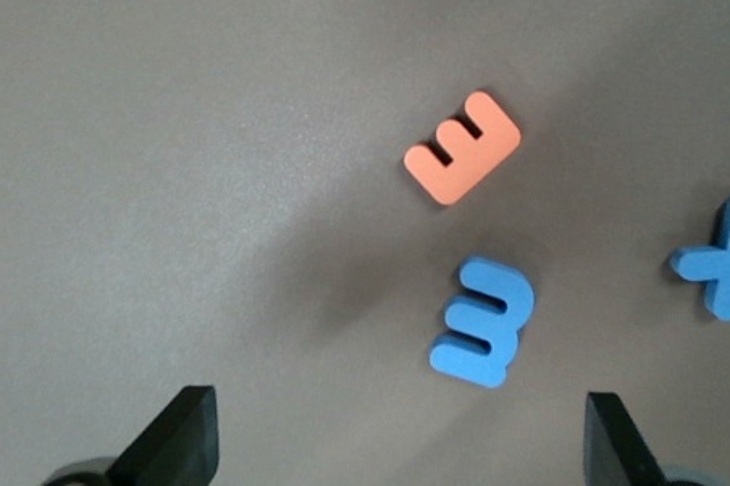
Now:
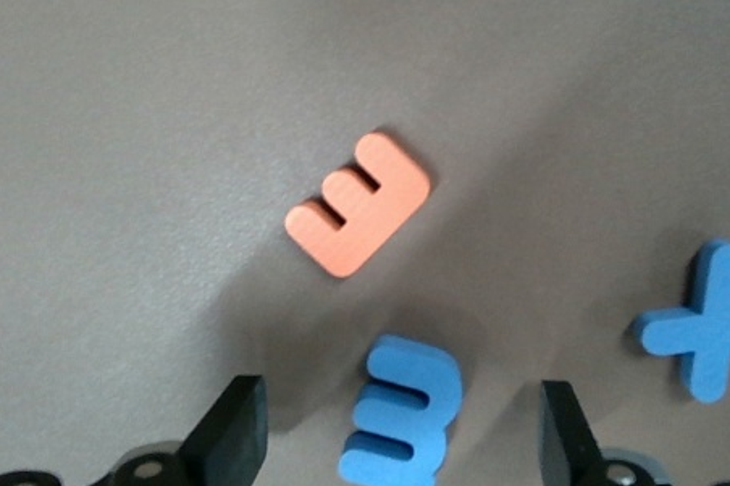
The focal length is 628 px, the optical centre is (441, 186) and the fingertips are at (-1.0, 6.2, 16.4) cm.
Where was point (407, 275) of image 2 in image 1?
[495, 207]
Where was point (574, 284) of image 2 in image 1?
[625, 222]
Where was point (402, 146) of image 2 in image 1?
[500, 103]
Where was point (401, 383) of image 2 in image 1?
[485, 292]
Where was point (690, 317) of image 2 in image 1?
[716, 252]
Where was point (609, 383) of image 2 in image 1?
[648, 304]
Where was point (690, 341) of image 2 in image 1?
[715, 271]
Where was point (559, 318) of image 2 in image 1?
[612, 249]
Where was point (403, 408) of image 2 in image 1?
[485, 313]
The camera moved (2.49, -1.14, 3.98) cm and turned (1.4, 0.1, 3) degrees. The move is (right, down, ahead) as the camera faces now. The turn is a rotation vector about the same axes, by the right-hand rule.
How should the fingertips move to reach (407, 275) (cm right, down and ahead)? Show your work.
In image 1: (495, 207)
Lens distortion: small
Corrected for the turn = (495, 207) rotated by (-1.4, -0.1, -3) degrees = (495, 220)
Disparity in x = 495 − 407 = 88 px
Pixels from centre = 495 − 441 = 54 px
Depth = (focal length × move right − pixels from centre × move ahead) ÷ disparity = (628 × 2.49 − 54 × 3.98) ÷ 88 = (1563.72 − 214.92) ÷ 88 = 1348.8 ÷ 88 = 15.3 cm
Right of the camera = (x − centre x) × depth ÷ focal length = (407 − 441) × 15.3 ÷ 628 = -0.8 cm
Down from the camera = (y − centre y) × depth ÷ focal length = (275 − 186) × 15.3 ÷ 628 = 2.2 cm
Offset = (right, down, depth) − fingertips = (-0.8, 2.2, 15.3) − (-1.0, 6.2, 16.4) = (0.2, -4.0, -1.1) cm
If I closed now, would that point be between the fingertips? no
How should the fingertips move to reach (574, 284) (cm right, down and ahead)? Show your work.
In image 1: (625, 222)
Lens distortion: small
Corrected for the turn = (625, 222) rotated by (-1.4, -0.1, -3) degrees = (626, 228)
Disparity in y = 228 − 284 = -56 px
Pixels from centre = 228 − 186 = 42 px
Depth = (focal length × move down − pixels from centre × move ahead) ÷ disparity = (628 × (-1.14) − 42 × 3.98) ÷ (-56) = (-715.92 − 167.16) ÷ (-56) = -883.08 ÷ (-56) = 15.8 cm
Right of the camera = (x − centre x) × depth ÷ focal length = (574 − 441) × 15.8 ÷ 628 = 3.3 cm
Down from the camera = (y − centre y) × depth ÷ focal length = (284 − 186) × 15.8 ÷ 628 = 2.5 cm
Offset = (right, down, depth) − fingertips = (3.3, 2.5, 15.8) − (-1.0, 6.2, 16.4) = (4.3, -3.7, -0.6) cm
If I closed now, would that point be between the fingertips? no
